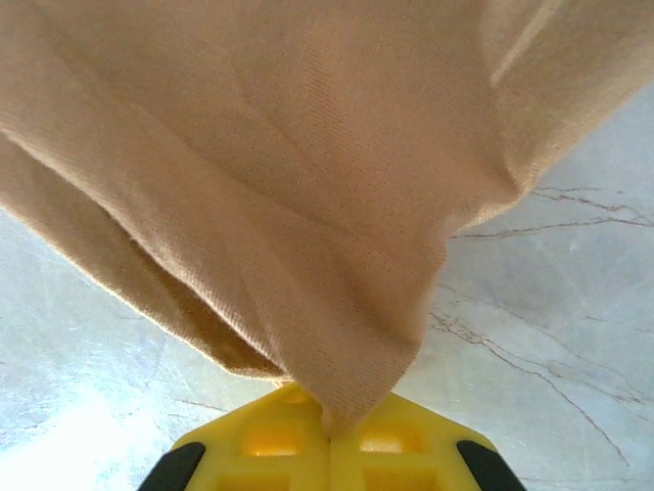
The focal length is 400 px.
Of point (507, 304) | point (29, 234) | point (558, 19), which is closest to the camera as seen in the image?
point (558, 19)

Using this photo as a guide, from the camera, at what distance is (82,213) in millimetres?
83

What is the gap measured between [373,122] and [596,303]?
0.053m

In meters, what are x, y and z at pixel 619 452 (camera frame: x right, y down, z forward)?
(0.065, 0.045, 0.087)

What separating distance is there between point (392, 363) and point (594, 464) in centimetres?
5.6

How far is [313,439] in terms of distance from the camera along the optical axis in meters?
0.065

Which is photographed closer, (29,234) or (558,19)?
(558,19)

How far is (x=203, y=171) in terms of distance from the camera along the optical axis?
0.075 metres

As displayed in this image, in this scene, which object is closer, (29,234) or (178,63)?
(178,63)

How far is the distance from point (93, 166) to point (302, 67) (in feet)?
0.138

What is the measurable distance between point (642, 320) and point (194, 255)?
0.083 metres

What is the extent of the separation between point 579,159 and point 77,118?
8.7 centimetres

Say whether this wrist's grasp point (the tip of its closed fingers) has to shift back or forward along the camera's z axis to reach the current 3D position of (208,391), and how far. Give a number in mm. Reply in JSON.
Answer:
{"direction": "forward", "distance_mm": 21}

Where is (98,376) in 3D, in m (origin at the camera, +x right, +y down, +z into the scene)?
(-0.070, 0.041, 0.124)

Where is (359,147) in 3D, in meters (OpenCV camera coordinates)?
(0.006, -0.017, 0.069)

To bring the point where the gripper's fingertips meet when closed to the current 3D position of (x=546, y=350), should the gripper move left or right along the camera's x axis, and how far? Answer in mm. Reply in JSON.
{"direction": "right", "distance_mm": 44}

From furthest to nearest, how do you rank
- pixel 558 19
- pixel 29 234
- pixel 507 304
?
pixel 29 234, pixel 507 304, pixel 558 19

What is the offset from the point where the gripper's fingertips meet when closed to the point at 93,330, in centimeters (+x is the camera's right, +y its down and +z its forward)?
(-6.7, -1.1, 2.2)

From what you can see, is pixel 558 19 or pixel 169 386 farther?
pixel 169 386

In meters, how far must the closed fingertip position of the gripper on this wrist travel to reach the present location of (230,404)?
0.036

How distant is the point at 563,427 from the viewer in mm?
88

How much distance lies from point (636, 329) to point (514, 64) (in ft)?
0.175

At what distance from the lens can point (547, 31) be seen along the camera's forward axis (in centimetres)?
5.7

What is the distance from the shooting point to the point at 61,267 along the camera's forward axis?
106mm

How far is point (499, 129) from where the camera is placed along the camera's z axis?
6.4 centimetres

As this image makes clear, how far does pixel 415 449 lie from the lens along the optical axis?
68 mm

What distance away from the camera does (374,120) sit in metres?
0.067
